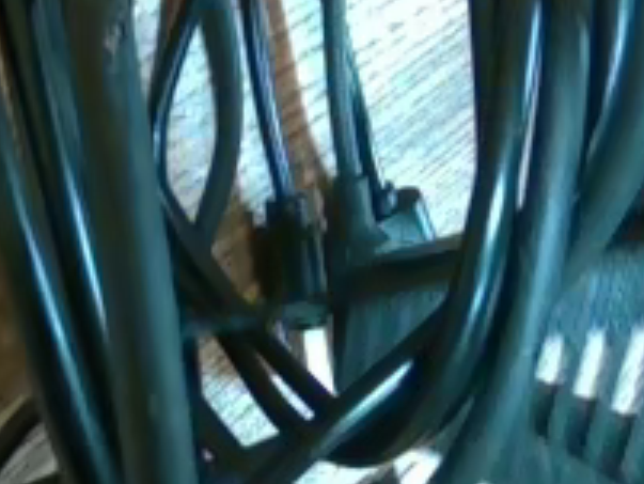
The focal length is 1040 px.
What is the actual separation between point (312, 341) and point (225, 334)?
0.094ft

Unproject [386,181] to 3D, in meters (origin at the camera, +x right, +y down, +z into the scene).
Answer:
(0.012, -0.011, 0.211)

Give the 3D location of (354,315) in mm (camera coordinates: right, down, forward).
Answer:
(4, 10, 142)

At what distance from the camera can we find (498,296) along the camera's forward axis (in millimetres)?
121

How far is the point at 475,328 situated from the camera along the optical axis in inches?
4.79

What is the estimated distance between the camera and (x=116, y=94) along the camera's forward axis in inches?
3.19

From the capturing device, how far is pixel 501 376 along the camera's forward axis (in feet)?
0.41

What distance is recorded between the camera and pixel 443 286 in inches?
5.34

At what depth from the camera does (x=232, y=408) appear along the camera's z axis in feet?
0.60

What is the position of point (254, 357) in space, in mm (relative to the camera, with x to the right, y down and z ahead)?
(-11, 19, 171)

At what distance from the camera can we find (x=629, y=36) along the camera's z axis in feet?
0.36

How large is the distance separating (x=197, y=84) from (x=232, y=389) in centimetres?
5.2

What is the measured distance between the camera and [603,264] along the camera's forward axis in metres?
0.13

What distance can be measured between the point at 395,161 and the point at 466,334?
0.10 m

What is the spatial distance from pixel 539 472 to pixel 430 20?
0.11 meters

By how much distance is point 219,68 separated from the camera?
6.87 inches
